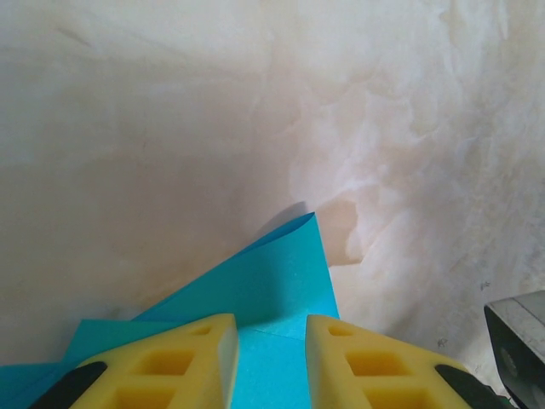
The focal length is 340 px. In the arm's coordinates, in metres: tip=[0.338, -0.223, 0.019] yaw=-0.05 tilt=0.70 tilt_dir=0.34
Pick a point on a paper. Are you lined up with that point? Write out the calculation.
Paper: at (272, 282)
Spot straight below the gripper: (264, 325)
Offset right in the picture ≈ 0.003 m
Offset up in the picture ≈ 0.012 m
Picture right, in the arm's axes = (cos(yaw), sin(yaw)) = (cos(-0.05), sin(-0.05)) = (0.999, -0.050)
Picture up, in the arm's axes = (-sin(yaw), cos(yaw)) = (0.050, 0.999)
Move = offset right × picture right + offset up × picture up = 0.003 × (0.999, -0.050) + 0.012 × (0.050, 0.999) = (0.004, 0.012) m
Target = tip + move = (0.338, -0.223) + (0.004, 0.012) = (0.342, -0.211) m
Distance to move = √(0.004² + 0.012²) = 0.013 m
Lined up (within 0.02 m)? 0.013 < 0.02, so yes
